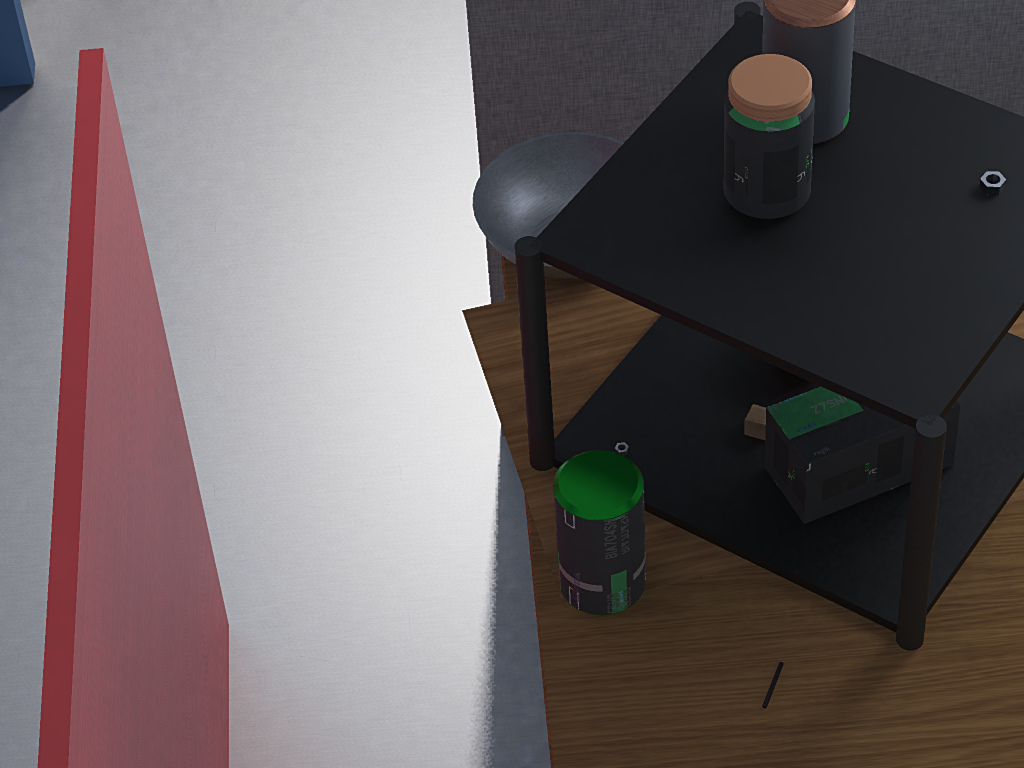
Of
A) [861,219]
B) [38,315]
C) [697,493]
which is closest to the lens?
[861,219]

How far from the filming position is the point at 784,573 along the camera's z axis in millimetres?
2004

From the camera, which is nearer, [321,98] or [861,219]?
[861,219]

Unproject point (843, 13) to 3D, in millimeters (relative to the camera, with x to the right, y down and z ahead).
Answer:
(237, -265, 1891)

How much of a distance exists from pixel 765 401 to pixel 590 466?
0.238 meters

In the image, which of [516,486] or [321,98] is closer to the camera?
[516,486]

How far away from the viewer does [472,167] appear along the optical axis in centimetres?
322.8

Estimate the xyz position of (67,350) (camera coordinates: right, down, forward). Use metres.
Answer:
(-0.330, -0.025, 1.960)

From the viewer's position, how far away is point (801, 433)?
1997 millimetres

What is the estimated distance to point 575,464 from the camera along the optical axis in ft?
6.348

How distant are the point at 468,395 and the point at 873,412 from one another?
102.3cm

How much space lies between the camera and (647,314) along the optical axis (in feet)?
7.219

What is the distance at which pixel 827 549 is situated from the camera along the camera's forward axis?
201.2cm

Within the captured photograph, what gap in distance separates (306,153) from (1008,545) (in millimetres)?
1452

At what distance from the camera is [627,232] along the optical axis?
6.312ft

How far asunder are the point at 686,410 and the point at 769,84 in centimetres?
34.8

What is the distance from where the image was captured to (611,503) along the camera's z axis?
1908 mm
